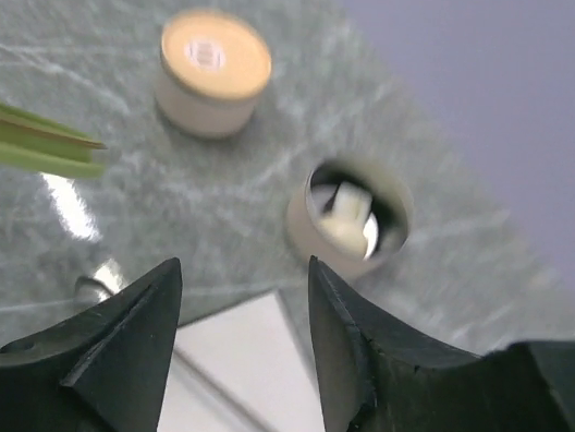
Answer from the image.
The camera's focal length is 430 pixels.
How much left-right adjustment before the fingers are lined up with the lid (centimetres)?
4.3 centimetres left
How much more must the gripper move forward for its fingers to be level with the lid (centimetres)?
about 33.2 centimetres
